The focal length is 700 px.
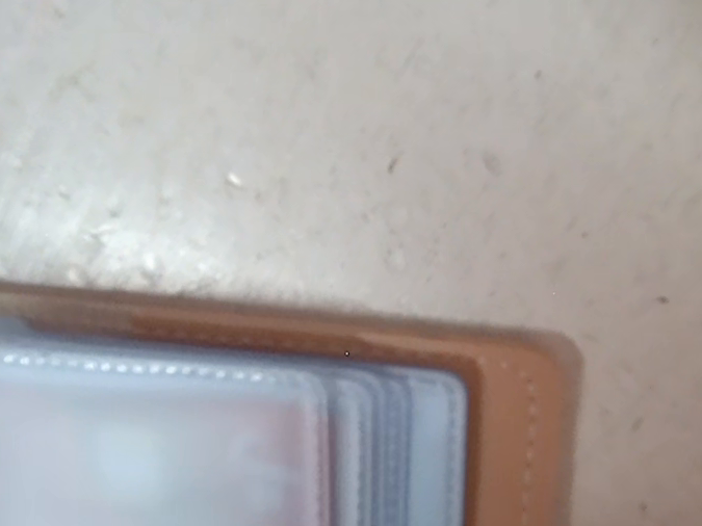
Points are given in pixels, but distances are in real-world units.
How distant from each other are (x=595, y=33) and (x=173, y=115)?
2.10 inches

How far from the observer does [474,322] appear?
0.089 m

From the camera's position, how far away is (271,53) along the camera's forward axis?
8.8 cm

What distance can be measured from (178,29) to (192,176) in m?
0.017

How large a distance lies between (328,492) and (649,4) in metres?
0.067

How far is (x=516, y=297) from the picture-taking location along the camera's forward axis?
87mm

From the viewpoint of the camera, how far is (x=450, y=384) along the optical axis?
0.087 metres

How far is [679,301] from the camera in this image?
0.270 feet

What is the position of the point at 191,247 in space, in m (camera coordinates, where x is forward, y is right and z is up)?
(0.097, -0.021, 0.002)

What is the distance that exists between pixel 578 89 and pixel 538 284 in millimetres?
23

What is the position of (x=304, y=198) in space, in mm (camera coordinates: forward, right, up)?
(91, -6, 8)

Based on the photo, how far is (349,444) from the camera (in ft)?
0.287

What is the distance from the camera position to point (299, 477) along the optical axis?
0.089 meters

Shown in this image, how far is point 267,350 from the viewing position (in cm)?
9.5

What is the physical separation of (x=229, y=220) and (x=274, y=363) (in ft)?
0.063

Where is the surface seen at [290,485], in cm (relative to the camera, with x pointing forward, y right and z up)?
(9.0, -0.7, -2.7)

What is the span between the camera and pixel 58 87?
0.097m
